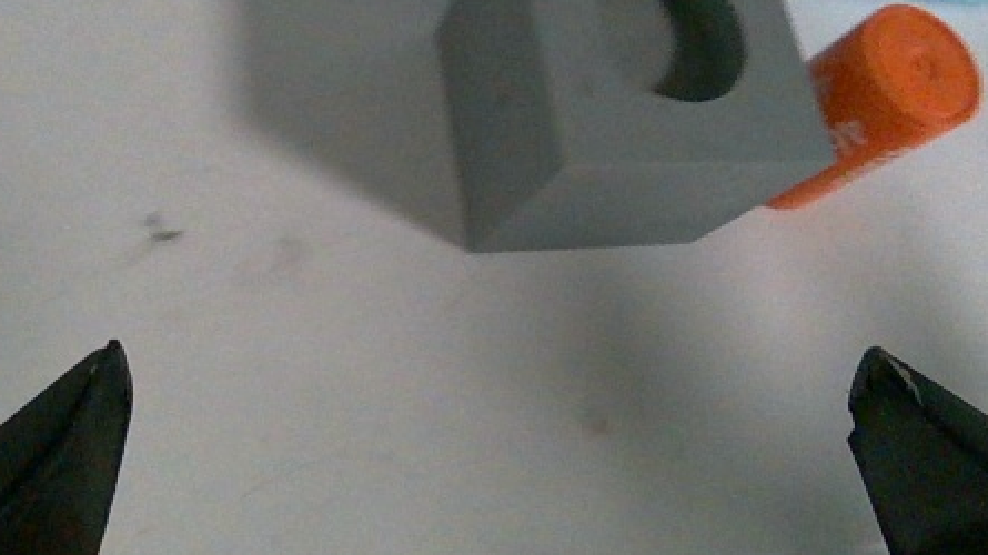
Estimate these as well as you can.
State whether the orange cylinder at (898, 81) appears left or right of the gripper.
Right
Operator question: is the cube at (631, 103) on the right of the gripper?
Yes
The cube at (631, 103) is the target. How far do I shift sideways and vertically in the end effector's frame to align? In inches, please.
Right: 2.2 in; down: 1.4 in
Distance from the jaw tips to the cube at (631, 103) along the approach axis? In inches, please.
5.6 in
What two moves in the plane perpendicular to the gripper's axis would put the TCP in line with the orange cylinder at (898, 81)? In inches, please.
Right: 5.8 in; down: 1.7 in
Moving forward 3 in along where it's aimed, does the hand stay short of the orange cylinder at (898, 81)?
Yes
